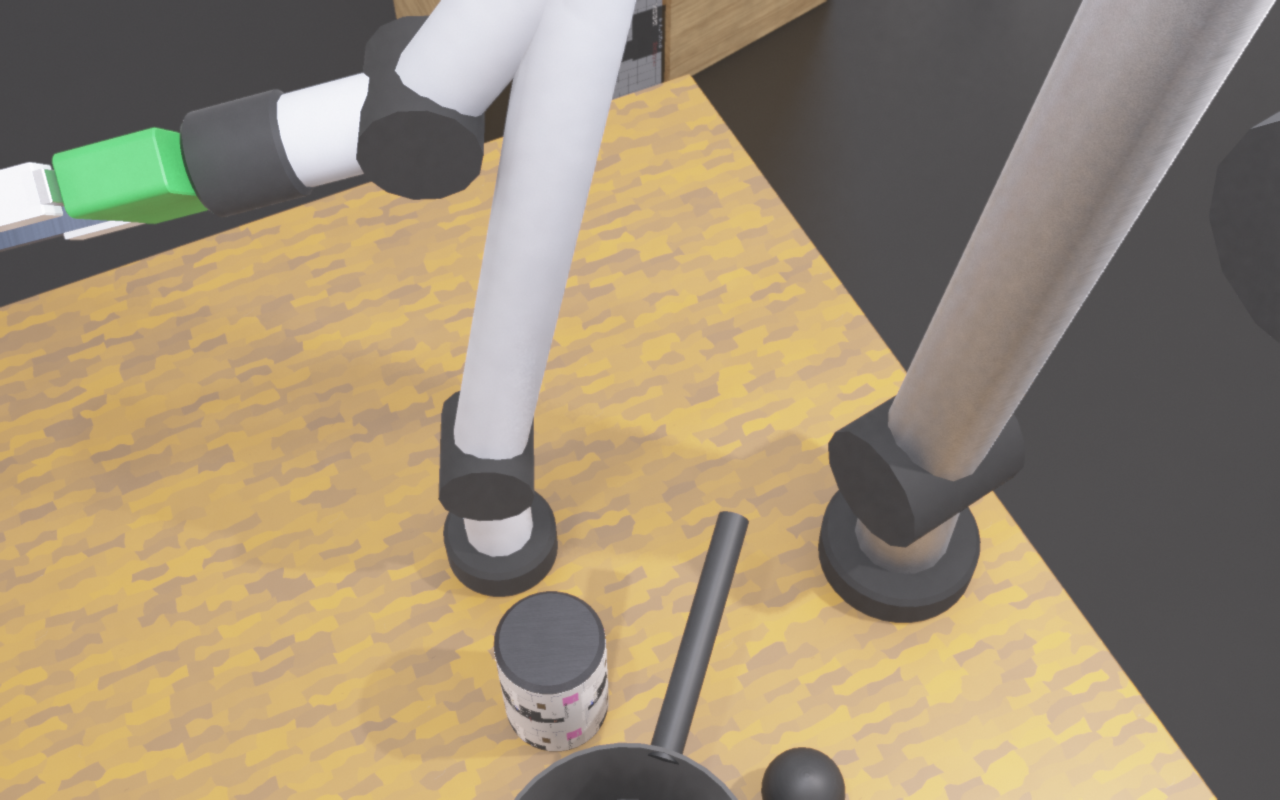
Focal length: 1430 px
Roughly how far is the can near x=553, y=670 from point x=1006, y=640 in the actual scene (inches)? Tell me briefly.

The can near x=553, y=670 and point x=1006, y=640 are 13.9 inches apart.

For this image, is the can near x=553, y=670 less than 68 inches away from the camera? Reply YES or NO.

YES

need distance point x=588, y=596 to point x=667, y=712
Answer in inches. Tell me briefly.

The distance separating point x=588, y=596 and point x=667, y=712 is roughly 6.9 inches.

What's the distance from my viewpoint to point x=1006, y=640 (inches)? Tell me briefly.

Looking through the camera, point x=1006, y=640 is about 41.6 inches away.

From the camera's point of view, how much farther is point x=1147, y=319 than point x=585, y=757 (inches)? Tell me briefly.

Compared with point x=585, y=757, point x=1147, y=319 is farther from the lens by 51.8 inches.

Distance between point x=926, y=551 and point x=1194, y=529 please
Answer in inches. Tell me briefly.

The distance from point x=926, y=551 to point x=1194, y=529 is 45.3 inches.

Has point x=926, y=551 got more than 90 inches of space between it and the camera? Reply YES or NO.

NO

